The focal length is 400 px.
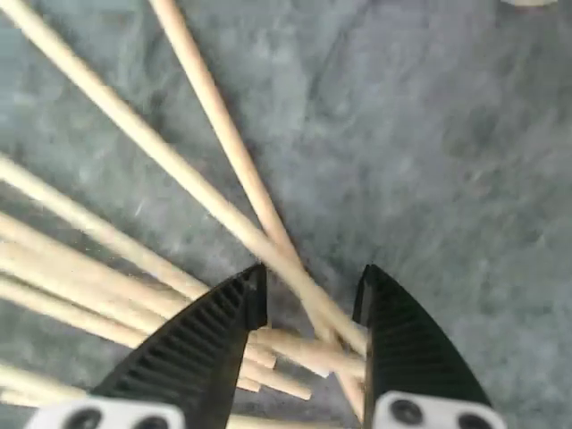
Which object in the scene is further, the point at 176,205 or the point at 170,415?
the point at 176,205

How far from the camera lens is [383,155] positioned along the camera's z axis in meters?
0.120

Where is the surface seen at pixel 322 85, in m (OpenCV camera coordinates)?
(0.011, -0.035, 0.115)

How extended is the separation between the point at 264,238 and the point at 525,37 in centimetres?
9.2

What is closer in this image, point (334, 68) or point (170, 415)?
point (170, 415)

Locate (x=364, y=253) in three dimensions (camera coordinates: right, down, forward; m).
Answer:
(0.026, 0.014, 0.128)

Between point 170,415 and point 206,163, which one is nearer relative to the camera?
point 170,415

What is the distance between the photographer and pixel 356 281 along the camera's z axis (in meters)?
0.131

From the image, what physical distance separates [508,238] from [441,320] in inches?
1.33

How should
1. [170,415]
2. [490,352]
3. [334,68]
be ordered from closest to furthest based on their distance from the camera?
[170,415], [334,68], [490,352]

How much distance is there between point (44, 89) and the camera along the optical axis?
0.388 feet

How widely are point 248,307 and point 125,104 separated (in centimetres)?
6.8

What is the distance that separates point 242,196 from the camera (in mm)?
124

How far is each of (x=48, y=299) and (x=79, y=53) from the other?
0.080 m

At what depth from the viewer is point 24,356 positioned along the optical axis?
0.465ft

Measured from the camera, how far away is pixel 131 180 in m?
0.124

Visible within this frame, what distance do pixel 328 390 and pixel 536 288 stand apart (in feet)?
0.250

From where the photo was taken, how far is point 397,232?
126 millimetres

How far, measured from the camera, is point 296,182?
123 millimetres

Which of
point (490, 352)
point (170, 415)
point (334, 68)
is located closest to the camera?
point (170, 415)

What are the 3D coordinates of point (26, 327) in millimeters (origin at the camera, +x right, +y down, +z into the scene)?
(-87, 40, 139)

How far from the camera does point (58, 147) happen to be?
12.2cm

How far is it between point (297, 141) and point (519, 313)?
92mm
